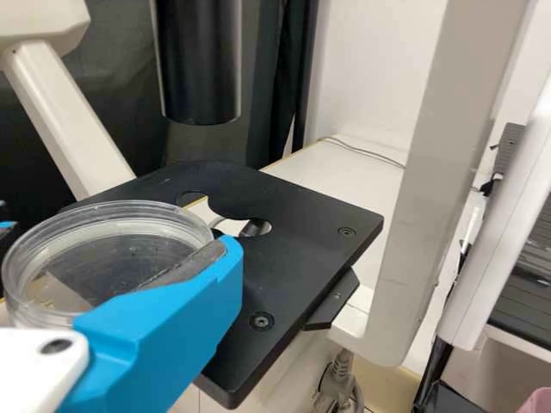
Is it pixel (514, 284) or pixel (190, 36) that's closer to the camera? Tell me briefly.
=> Closer: pixel (190, 36)
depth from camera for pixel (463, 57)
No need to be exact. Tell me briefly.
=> I'd say 128 millimeters.
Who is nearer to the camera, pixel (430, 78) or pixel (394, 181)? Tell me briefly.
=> Pixel (430, 78) is closer to the camera.
